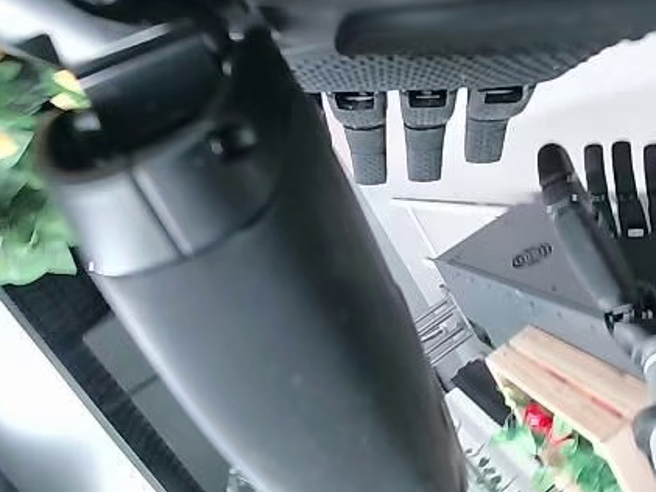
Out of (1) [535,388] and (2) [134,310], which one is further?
(1) [535,388]

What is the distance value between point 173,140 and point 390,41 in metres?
0.034

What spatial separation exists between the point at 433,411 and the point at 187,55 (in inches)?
3.04

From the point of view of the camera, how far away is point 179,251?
0.064m

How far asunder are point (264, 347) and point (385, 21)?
5.0cm

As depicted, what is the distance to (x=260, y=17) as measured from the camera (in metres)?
0.061

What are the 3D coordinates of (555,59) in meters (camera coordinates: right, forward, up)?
(0.039, 0.076, 0.032)

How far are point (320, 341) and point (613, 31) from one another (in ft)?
0.200

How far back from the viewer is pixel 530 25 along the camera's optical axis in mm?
61

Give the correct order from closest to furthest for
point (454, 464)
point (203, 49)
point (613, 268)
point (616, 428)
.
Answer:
point (203, 49) → point (454, 464) → point (613, 268) → point (616, 428)

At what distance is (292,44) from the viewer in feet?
0.228

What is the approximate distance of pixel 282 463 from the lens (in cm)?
8.3

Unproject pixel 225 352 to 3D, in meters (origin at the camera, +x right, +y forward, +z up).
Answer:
(-0.015, 0.072, -0.016)

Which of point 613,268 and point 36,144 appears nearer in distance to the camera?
point 36,144

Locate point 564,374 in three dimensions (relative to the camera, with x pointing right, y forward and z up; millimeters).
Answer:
(456, 879, -246)

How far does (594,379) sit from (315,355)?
36.37 inches

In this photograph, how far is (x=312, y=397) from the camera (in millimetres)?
77

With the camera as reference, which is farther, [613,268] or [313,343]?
[613,268]

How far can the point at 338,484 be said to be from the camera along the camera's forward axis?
87 millimetres

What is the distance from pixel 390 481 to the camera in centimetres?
9.0

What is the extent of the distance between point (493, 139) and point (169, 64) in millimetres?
116

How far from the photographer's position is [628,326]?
32.7cm

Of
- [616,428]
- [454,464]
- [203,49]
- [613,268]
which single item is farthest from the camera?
[616,428]
